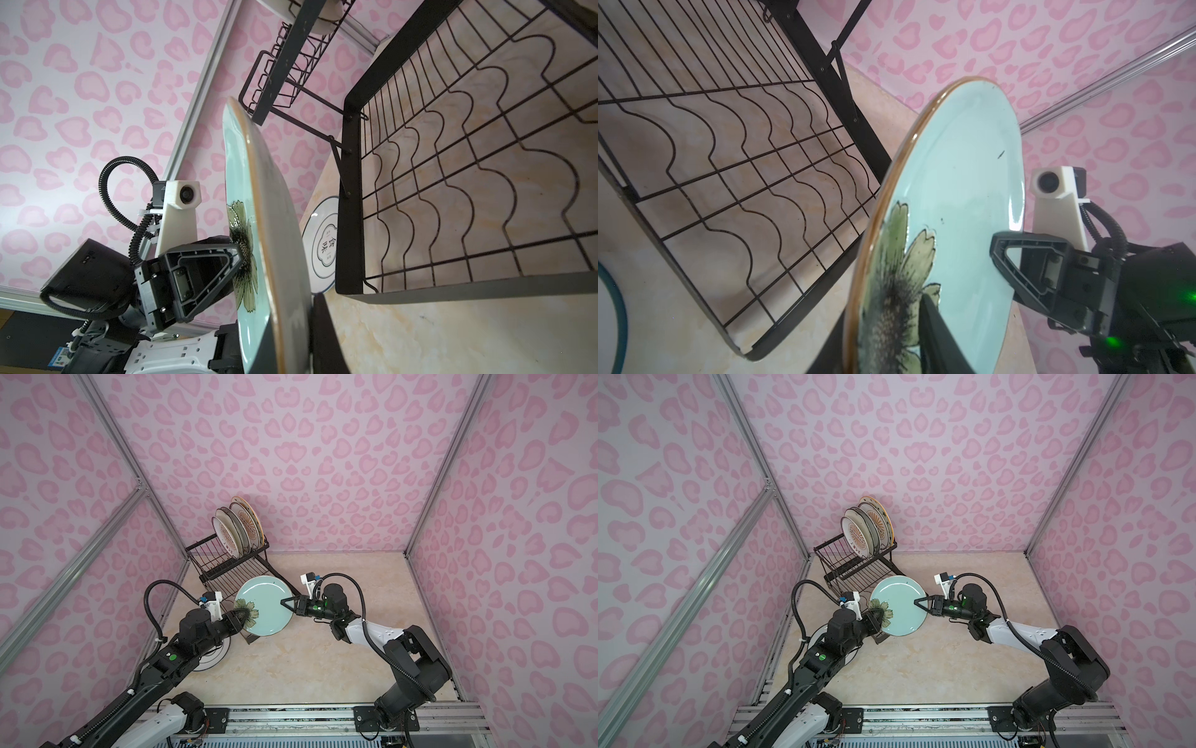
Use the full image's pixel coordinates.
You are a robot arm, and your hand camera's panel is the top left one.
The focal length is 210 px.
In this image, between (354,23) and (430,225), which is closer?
(430,225)

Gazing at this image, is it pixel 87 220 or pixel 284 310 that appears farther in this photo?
pixel 87 220

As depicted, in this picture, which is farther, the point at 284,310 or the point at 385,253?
the point at 385,253

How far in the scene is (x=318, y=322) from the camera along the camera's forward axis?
0.074 metres

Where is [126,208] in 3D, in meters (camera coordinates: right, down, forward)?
(-0.495, 0.054, 0.605)

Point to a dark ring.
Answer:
[321, 246]

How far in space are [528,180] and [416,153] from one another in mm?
127

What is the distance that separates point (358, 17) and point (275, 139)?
400mm

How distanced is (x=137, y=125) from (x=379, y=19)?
2.327 ft

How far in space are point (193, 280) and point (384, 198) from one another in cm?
27.7

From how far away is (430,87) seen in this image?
32.5 centimetres

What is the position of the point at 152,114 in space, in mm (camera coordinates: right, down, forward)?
(-393, -189, 570)

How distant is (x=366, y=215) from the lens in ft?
1.143

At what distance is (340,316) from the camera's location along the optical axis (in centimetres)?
35.7

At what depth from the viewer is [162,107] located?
571 mm

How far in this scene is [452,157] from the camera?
0.824 feet

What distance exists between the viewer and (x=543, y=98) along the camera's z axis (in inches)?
7.65

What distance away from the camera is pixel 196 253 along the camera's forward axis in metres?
0.203
